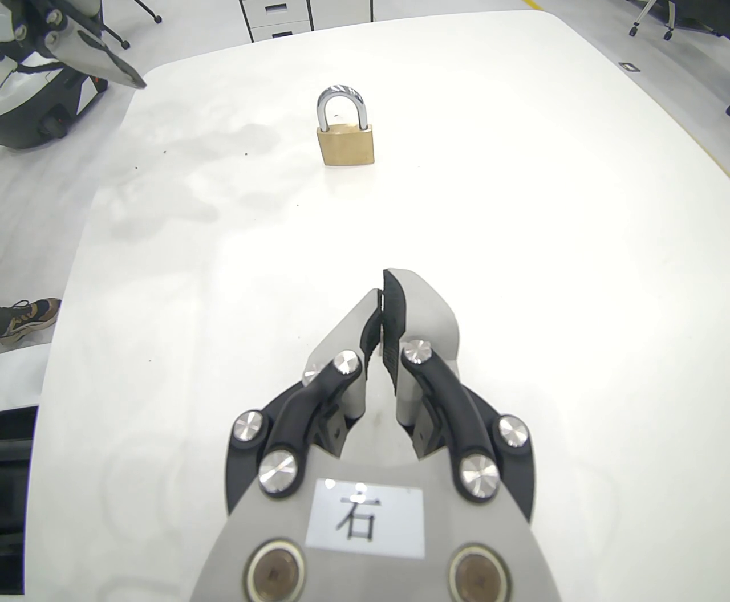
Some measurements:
is the surface at [451, 56] behind the padlock at [344, 139] depth-wise
(Y/N)
Y

Estimate how far from the lens the surface at [607, 122] is. A rough figure will do.
25 cm

Does the surface at [501, 157] lie beyond 10 cm of the camera? (Y/N)
Y

How far away does the surface at [299, 262] sit from the point where this was shot? A rough figure will do.
20 cm

